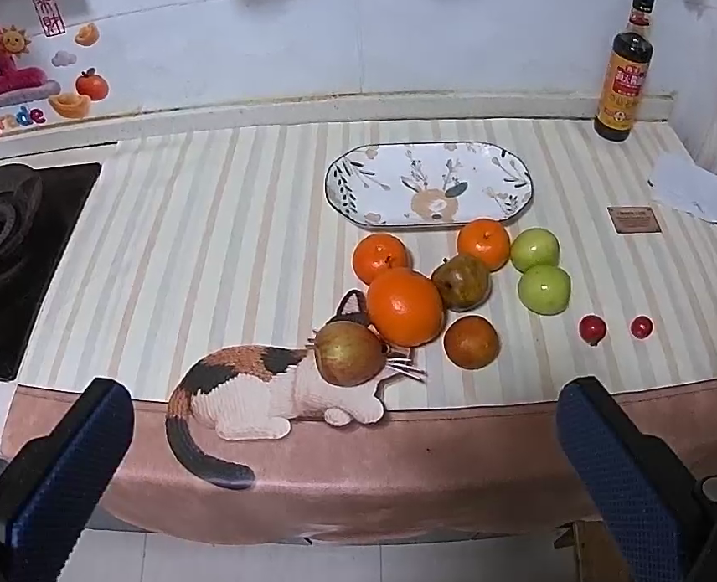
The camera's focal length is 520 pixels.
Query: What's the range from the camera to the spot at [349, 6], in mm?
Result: 653
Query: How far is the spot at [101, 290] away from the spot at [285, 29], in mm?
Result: 459
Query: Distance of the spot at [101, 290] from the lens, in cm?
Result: 64
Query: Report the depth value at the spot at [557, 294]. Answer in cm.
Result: 55
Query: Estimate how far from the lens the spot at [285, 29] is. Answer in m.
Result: 0.68
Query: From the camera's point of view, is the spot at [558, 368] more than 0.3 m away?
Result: yes
